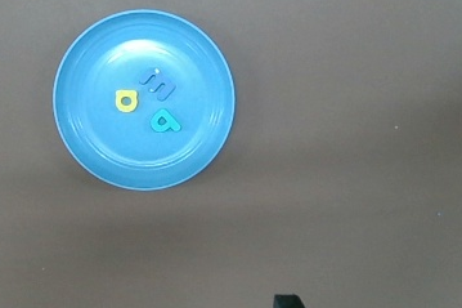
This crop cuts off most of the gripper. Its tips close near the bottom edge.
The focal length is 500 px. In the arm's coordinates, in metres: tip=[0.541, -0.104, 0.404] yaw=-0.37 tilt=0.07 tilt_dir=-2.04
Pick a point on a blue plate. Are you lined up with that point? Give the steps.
Blue plate: at (143, 92)
Going straight down, the gripper lands at: (153, 116)
Error right in the picture ≈ -0.010 m
Error up in the picture ≈ 0.027 m
Picture right, in the arm's axes = (cos(yaw), sin(yaw)) = (cos(-0.37), sin(-0.37)) = (0.932, -0.362)
Picture up, in the arm's axes = (-sin(yaw), cos(yaw)) = (0.362, 0.932)
Move = error right * picture right + error up * picture up = -0.010 * (0.932, -0.362) + 0.027 * (0.362, 0.932) = (0.000, 0.029) m
New position = tip + move = (0.541, -0.104) + (0.000, 0.029) = (0.541, -0.075) m
Distance to move = sqrt(0.000^2 + 0.029^2) = 0.029 m
Lined up (within 0.02 m)? 0.029 >= 0.02, so no
